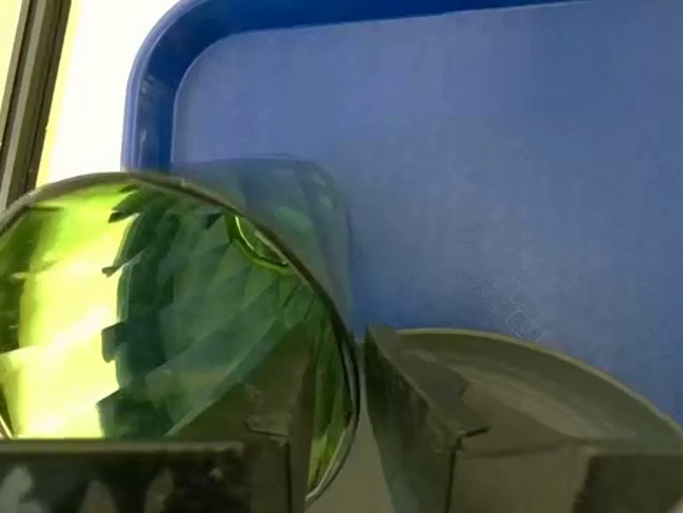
> Tell me if the tray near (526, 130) is further right than the fingers.
yes
> How far does the arm still need to advance before the fingertips are even with the tray? Answer in a sentence.
The gripper's remaining advance to be level with the tray is 14.2 cm.
> For alignment with the tray, how much vertical motion in the tool frame does the gripper need? Answer in a sentence.
In tool coordinates, the vertical delta from the gripper's pointing axis to the tray is 3.9 cm up.
